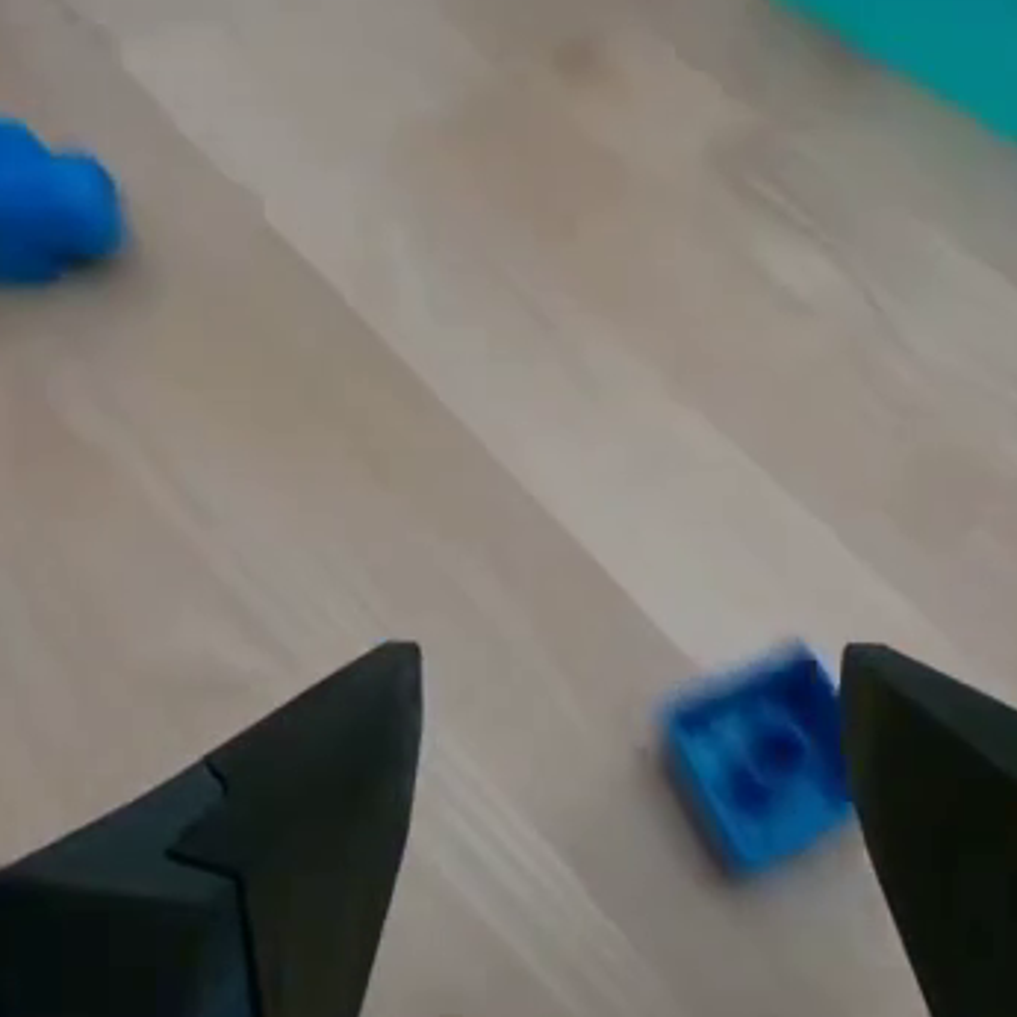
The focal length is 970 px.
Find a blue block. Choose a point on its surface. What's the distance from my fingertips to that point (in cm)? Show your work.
Where the fingertips would meet: pixel (635, 675), depth ≈ 10.9 cm
Blue block: pixel (753, 729), depth ≈ 17.8 cm
Forward = object depth - fingertip depth = 17.8 - 10.9 = 6.9 cm
Right of the fingertips ≈ 2.8 cm
Down from the fingertips ≈ 2.2 cm
Total distance = sqrt(forward^2 + right^2 + down^2) = sqrt(6.9^2 + 2.8^2 + 2.2^2) = 7.8 cm
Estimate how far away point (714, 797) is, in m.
0.169
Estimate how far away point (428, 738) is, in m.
0.199
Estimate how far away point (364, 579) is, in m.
0.217
